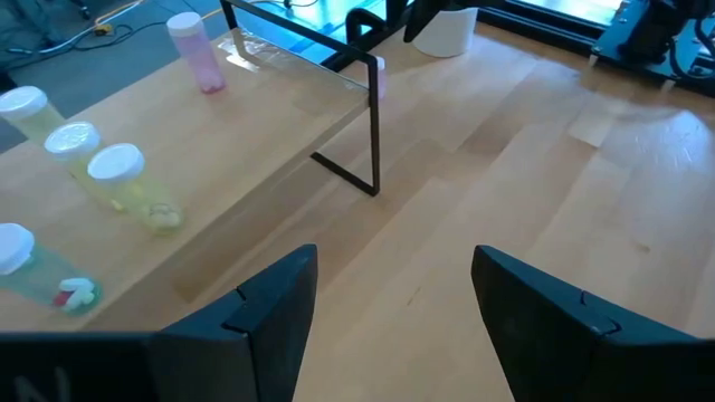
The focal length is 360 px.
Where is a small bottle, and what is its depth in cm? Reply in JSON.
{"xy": [115, 168], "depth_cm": 19.5}
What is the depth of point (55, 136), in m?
0.212
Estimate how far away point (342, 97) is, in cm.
31.7
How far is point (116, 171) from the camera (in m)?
0.194
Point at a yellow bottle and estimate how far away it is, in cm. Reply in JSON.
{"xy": [28, 111], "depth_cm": 23.5}
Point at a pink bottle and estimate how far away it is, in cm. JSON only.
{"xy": [184, 24], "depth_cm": 28.6}
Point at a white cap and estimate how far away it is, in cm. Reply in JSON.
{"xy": [16, 236], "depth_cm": 17.4}
